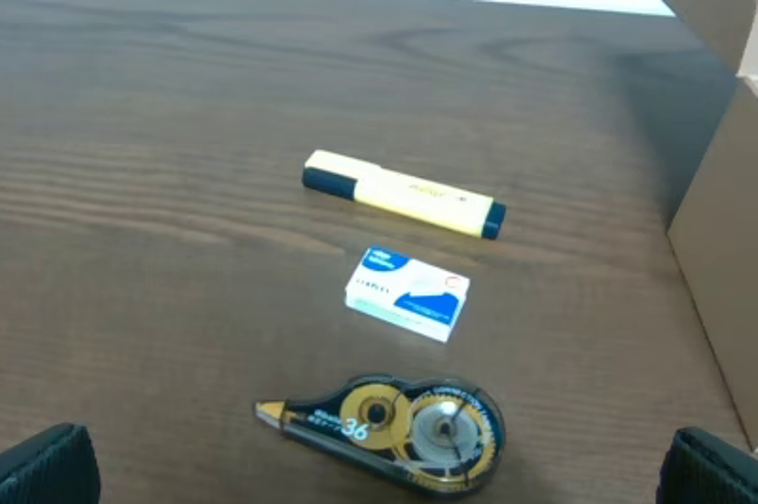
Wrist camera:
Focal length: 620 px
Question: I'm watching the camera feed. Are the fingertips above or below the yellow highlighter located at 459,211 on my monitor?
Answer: below

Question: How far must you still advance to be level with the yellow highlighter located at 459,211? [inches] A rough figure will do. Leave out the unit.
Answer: 9

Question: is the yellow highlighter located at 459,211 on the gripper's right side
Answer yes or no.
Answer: yes

